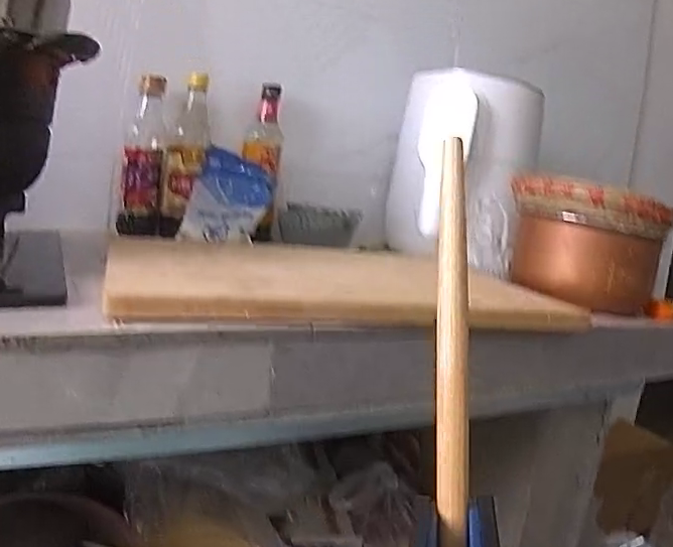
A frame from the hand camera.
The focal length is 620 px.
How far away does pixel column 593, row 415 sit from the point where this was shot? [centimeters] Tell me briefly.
Pixel column 593, row 415 appears at a camera distance of 74.7 centimeters.
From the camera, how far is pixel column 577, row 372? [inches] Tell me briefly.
The distance between the lens and pixel column 577, row 372 is 25.0 inches.
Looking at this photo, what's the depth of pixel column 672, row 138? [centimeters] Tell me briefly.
In camera coordinates, pixel column 672, row 138 has a depth of 152.0 centimeters.
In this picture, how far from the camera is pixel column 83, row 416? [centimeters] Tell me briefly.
From the viewpoint of this photo, pixel column 83, row 416 is 40.3 centimeters away.
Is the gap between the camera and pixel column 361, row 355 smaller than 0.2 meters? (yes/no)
no
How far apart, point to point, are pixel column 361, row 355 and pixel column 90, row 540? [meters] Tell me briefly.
distance from pixel column 361, row 355 to pixel column 90, row 540 is roughly 0.436 meters
